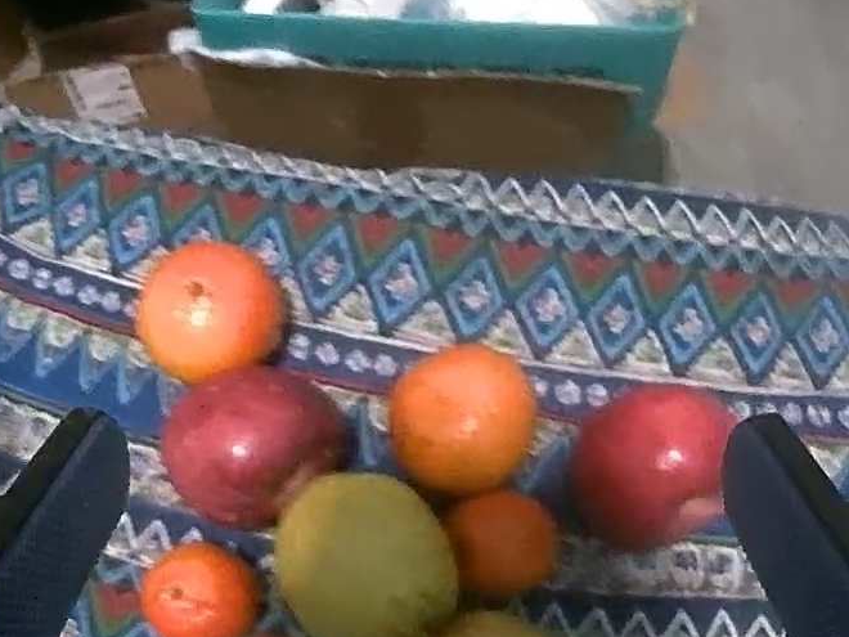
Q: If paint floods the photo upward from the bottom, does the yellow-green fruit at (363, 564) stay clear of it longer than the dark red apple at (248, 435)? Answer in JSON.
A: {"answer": "no"}
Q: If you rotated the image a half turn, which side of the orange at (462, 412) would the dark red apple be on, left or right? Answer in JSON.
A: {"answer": "right"}
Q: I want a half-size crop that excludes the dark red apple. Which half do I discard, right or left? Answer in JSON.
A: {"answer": "left"}
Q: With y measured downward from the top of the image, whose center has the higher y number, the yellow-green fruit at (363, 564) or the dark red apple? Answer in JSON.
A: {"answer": "the yellow-green fruit"}
